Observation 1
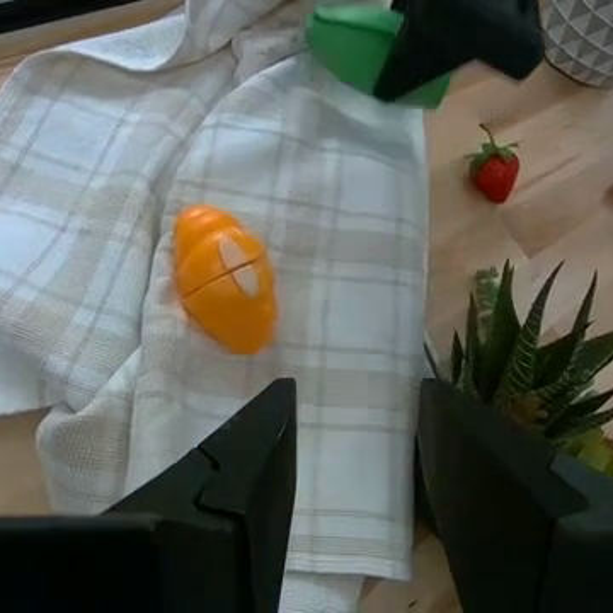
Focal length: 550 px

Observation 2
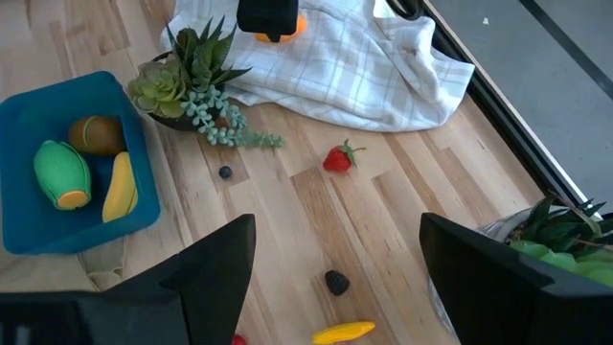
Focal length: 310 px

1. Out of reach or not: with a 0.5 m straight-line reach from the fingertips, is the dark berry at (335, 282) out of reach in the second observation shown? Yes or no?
No
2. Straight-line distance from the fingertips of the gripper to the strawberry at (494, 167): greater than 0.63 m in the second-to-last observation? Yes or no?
No
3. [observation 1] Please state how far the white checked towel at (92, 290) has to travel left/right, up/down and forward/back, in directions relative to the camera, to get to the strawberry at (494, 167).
Right by 0.224 m, then up by 0.087 m, then forward by 0.115 m
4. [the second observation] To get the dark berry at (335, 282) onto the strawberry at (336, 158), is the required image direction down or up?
Up
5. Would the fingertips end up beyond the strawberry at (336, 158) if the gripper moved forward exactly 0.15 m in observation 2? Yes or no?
No
